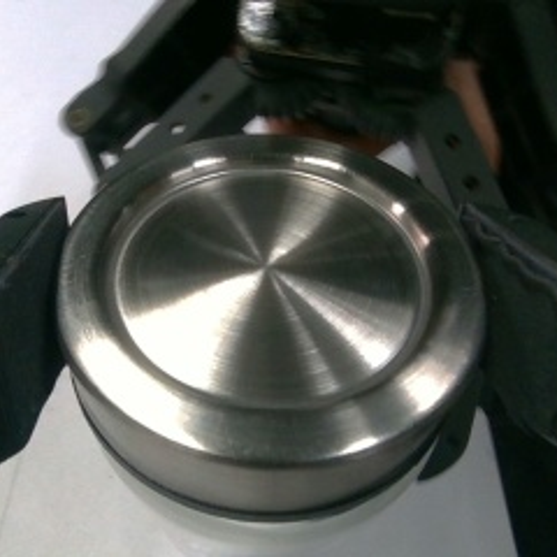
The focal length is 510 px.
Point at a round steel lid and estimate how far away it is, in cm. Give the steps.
Location: (272, 295)
Endpoints: (61, 327), (481, 327)
Apparent span = 481 - 61 = 420 px
Actual span ≈ 6.7 cm
Distance from the camera = focal length × actual span / apparent span = 510 × 6.7 / 420 = 8.1 cm
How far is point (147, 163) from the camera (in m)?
0.100
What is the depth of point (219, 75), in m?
0.120
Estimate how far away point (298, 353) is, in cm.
7.7
